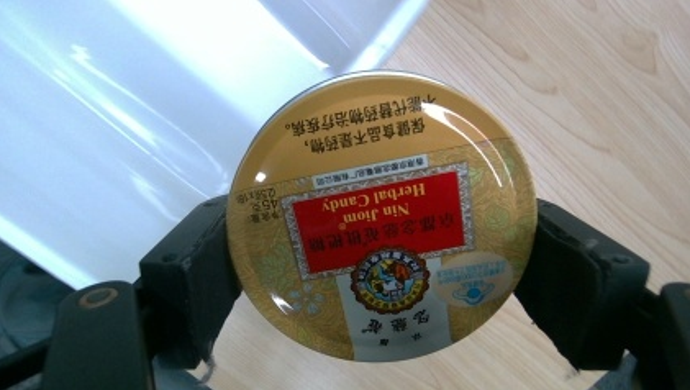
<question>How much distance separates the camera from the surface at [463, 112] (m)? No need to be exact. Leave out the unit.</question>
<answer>0.07</answer>
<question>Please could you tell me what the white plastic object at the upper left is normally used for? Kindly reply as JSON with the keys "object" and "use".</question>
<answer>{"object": "white plastic container", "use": "holding or storing items"}</answer>
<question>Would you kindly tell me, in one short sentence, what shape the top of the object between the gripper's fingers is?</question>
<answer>Its top is round.</answer>
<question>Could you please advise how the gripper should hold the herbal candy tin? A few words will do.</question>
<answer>Firmly by its sides, without denting it.</answer>
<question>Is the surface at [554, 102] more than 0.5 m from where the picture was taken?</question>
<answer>no</answer>
